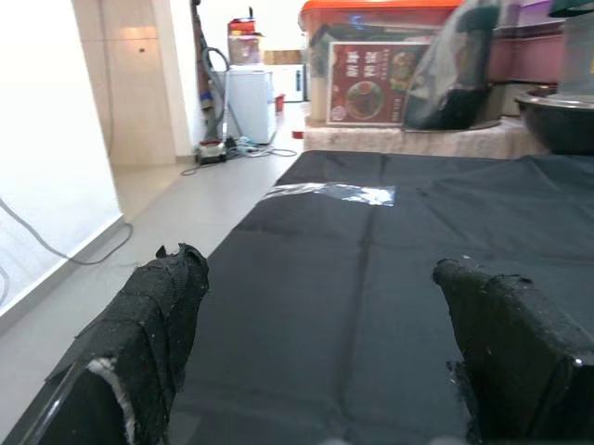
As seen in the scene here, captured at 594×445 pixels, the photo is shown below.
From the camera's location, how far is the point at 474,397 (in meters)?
0.084

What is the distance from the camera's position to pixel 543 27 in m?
0.790

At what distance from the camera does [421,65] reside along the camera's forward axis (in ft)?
2.735

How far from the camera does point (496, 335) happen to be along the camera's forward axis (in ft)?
0.248

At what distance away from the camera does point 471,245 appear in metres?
0.348

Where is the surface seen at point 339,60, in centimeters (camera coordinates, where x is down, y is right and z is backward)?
(-37.1, 9.2, -86.6)

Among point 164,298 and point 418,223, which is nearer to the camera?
point 164,298

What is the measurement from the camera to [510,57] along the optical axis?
89.0 centimetres

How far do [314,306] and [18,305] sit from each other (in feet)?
4.761

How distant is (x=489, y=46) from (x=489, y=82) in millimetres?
81

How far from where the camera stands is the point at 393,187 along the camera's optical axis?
49.7 centimetres

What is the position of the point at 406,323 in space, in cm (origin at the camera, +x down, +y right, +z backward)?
(6.8, 7.1, -25.1)

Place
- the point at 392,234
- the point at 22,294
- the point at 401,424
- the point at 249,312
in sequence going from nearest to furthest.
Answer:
the point at 401,424, the point at 249,312, the point at 392,234, the point at 22,294

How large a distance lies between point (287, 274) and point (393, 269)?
8.8 centimetres

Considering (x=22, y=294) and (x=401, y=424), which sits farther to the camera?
(x=22, y=294)

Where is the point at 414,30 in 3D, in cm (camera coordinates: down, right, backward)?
(-42.2, 25.4, -82.5)

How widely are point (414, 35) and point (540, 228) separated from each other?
0.617 meters

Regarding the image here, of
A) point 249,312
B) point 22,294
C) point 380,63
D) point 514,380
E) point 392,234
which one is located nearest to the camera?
point 514,380

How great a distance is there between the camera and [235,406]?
19.5cm

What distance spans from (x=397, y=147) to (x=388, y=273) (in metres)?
0.633

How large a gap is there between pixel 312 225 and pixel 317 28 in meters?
0.642

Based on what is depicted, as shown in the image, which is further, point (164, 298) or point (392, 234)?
point (392, 234)

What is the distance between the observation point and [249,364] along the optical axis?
22.1 cm
